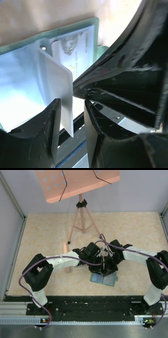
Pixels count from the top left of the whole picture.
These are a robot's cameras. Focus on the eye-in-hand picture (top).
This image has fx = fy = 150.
In the pointing direction, the distance still to close between the jaws and the white-grey credit card at column 75, row 49 is 0.06 m.
